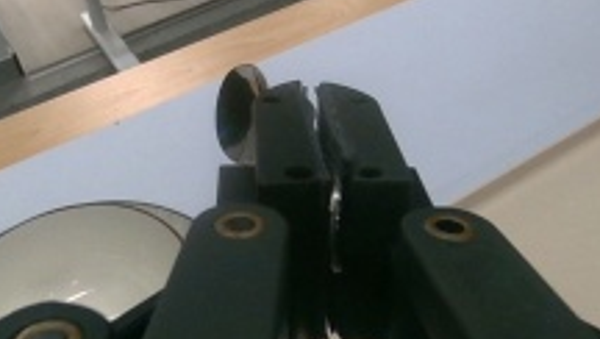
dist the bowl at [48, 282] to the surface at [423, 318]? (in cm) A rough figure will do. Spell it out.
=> Twenty-six centimetres.
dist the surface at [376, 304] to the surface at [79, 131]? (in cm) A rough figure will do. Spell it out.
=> Forty-five centimetres.
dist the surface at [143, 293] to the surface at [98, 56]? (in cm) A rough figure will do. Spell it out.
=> One hundred sixty-seven centimetres.
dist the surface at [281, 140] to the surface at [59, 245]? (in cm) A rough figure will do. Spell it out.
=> Twenty-three centimetres.
